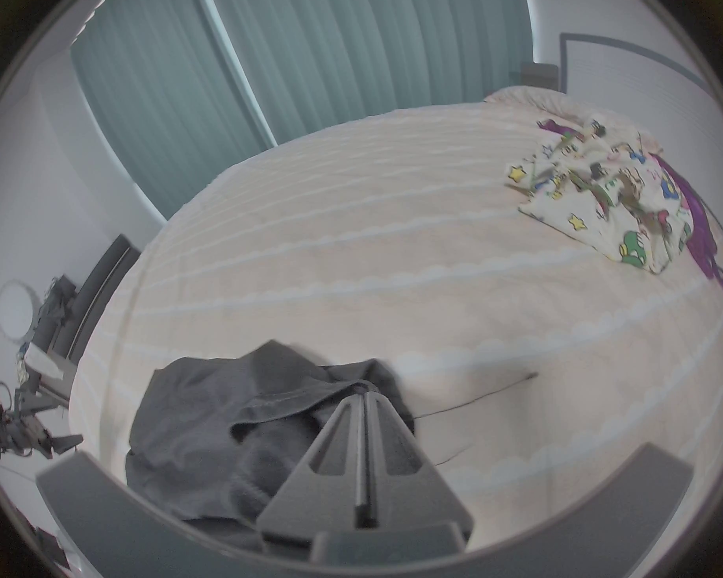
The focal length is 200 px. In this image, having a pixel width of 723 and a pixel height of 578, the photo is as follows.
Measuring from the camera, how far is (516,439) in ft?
0.285

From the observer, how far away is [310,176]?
1.341 feet

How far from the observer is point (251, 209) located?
39.3 centimetres

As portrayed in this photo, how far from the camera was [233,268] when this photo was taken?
268mm

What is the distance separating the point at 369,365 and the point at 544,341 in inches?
5.04

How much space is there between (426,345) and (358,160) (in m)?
0.415

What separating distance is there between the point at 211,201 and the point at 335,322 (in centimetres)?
74.7

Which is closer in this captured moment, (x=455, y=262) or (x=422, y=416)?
(x=422, y=416)

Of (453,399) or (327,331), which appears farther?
(327,331)

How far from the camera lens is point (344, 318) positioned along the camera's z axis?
171 mm

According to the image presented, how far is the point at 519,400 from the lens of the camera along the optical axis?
0.327 ft

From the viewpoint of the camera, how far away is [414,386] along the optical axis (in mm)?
125

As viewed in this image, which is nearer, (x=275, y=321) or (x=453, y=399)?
(x=453, y=399)

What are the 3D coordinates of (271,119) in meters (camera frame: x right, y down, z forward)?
(-0.589, -1.118, 1.036)

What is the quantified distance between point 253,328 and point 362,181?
0.282 meters

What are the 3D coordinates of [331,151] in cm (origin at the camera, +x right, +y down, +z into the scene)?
(-8.3, -38.4, 50.3)

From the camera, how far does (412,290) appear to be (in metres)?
0.171

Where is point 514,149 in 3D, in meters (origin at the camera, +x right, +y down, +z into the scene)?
(0.298, -0.273, 0.292)

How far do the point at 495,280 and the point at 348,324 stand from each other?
0.130 m

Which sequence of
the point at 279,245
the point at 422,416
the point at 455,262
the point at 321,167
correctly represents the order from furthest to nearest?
the point at 321,167 → the point at 279,245 → the point at 455,262 → the point at 422,416

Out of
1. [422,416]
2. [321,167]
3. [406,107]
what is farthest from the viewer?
[406,107]

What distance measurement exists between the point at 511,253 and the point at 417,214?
0.115m

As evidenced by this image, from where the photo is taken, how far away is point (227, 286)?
0.247m
